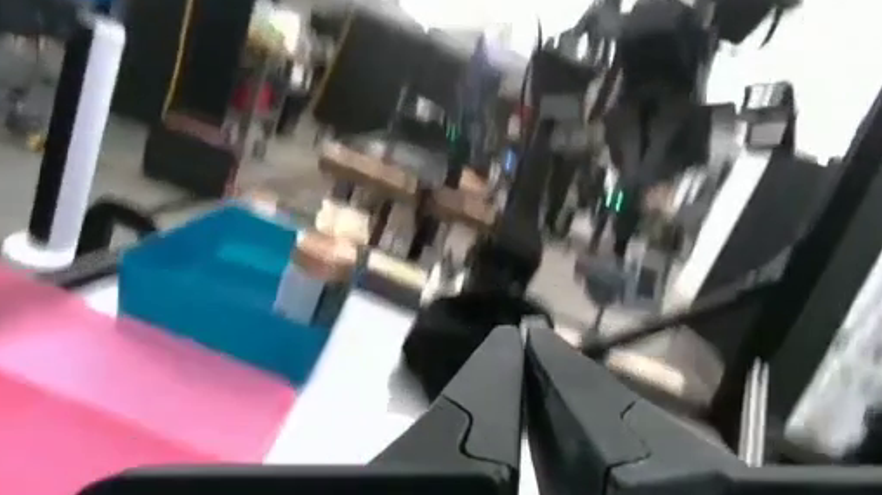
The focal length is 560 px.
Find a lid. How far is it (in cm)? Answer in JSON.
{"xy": [325, 254], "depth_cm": 50.7}
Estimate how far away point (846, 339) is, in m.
2.923
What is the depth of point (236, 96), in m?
3.820
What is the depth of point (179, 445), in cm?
37.7
